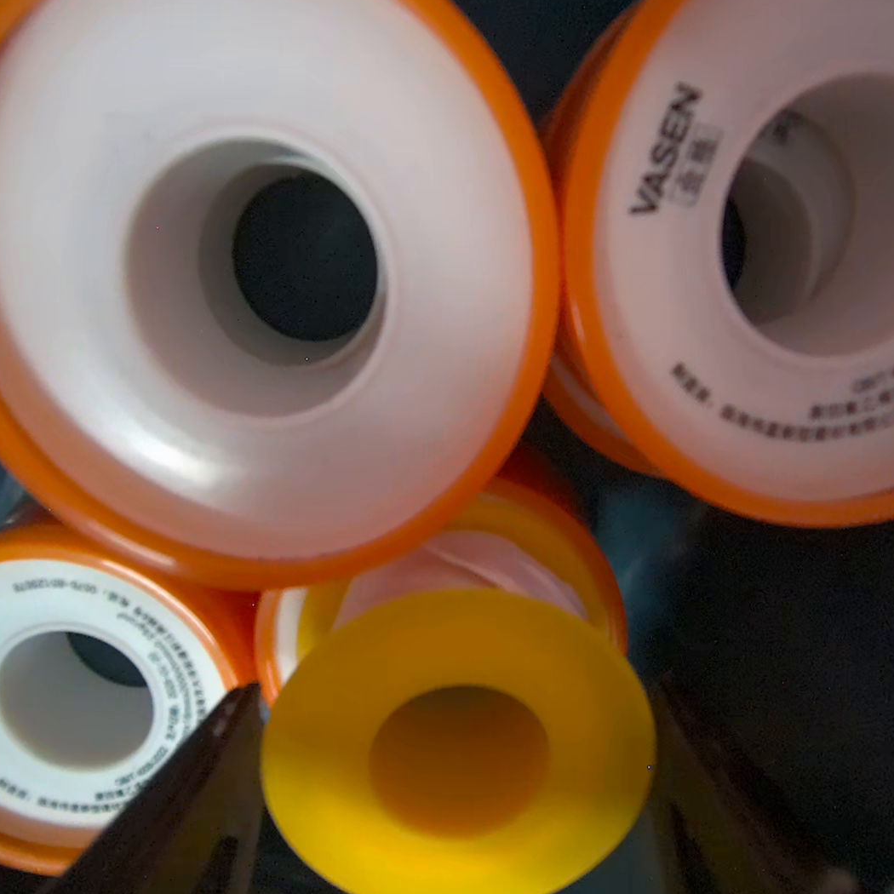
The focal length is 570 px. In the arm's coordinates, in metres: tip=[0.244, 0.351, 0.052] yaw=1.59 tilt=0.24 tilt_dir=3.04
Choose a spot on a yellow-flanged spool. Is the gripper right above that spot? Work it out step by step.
Yellow-flanged spool: pixel (398, 814)
Spot straight below the gripper: (458, 722)
Offset right in the picture: about -0.009 m
Offset up in the picture: about 0.001 m
Picture right, in the arm's axes = (cos(yaw), sin(yaw)) = (cos(1.59), sin(1.59)) = (-0.019, 1.000)
Picture up, in the arm's axes = (-sin(yaw), cos(yaw)) = (-1.000, -0.019)
Move = offset right * picture right + offset up * picture up = -0.009 * (-0.019, 1.000) + 0.001 * (-1.000, -0.019) = (-0.001, -0.009) m
New position = tip + move = (0.244, 0.351) + (-0.001, -0.009) = (0.243, 0.342) m
Length of the move = sqrt((-0.001)^2 + (-0.009)^2) = 0.009 m
Lined up (within 0.02 m)? 0.009 < 0.02, so yes
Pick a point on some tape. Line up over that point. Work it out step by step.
Tape: pixel (210, 48)
Spot straight below the gripper: (458, 722)
Offset right in the picture: about -0.027 m
Offset up in the picture: about 0.091 m
Picture right, in the arm's axes = (cos(yaw), sin(yaw)) = (cos(1.59), sin(1.59)) = (-0.019, 1.000)
Picture up, in the arm's axes = (-sin(yaw), cos(yaw)) = (-1.000, -0.019)
Move = offset right * picture right + offset up * picture up = -0.027 * (-0.019, 1.000) + 0.091 * (-1.000, -0.019) = (-0.090, -0.029) m
New position = tip + move = (0.244, 0.351) + (-0.090, -0.029) = (0.154, 0.322) m
Length of the move = sqrt((-0.090)^2 + (-0.029)^2) = 0.095 m
Already lined up (within 0.02 m)? 0.095 >= 0.02, so no
